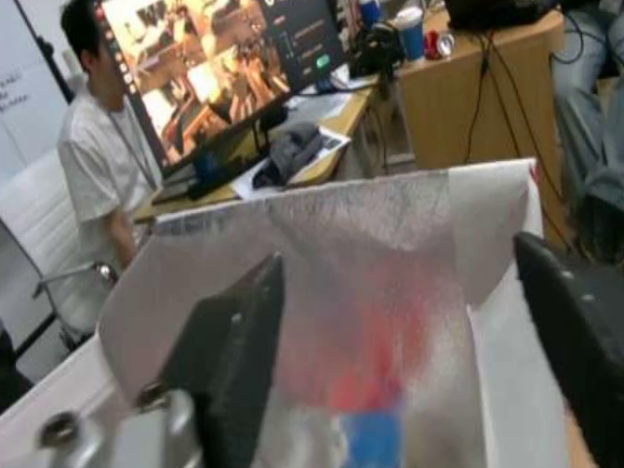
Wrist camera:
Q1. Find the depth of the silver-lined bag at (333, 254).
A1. The silver-lined bag at (333, 254) sits about 0.322 m away.

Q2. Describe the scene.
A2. The gripper's dark fingers are over an open container with a shiny silvery lining, with blurry red and blue at the bottom of the view. Behind it is a cluttered desk with a large lit monitor, cables and a paper cup. A person in a white T-shirt is at the left by a white chair, and someone's legs in jeans are visible at the right.

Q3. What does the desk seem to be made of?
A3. Wood or wood-look board

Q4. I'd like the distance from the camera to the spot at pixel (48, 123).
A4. 2.516 m, roughly.

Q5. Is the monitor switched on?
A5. Yes, it's on.

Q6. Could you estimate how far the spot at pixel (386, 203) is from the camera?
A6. Looks like 0.293 m.

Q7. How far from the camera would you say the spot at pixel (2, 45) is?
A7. 2.365 m from the camera.

